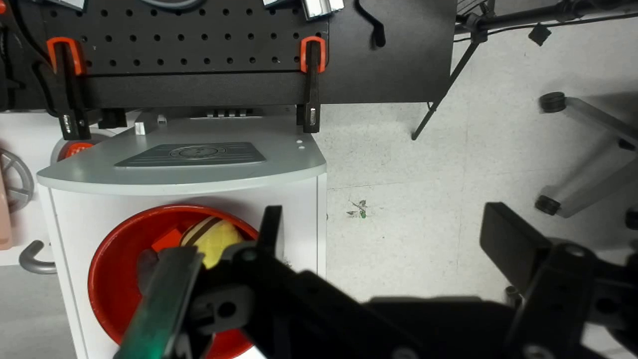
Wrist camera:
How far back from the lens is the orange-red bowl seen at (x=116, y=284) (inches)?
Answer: 13
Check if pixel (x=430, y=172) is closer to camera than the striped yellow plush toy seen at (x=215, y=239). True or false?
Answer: False.
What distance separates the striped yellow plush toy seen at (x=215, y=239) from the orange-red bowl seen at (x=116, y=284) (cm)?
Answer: 11
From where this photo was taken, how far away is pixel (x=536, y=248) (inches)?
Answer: 5
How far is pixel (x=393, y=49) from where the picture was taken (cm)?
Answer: 44
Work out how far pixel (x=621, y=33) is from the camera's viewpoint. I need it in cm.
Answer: 116
